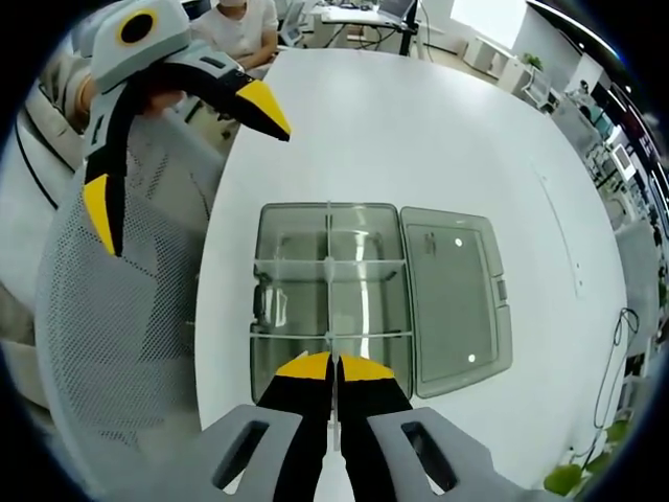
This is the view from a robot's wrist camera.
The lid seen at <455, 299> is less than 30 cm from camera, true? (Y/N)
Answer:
Y
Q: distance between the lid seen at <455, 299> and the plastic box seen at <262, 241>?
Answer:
approx 175 mm
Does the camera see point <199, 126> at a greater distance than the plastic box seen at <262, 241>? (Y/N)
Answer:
Y
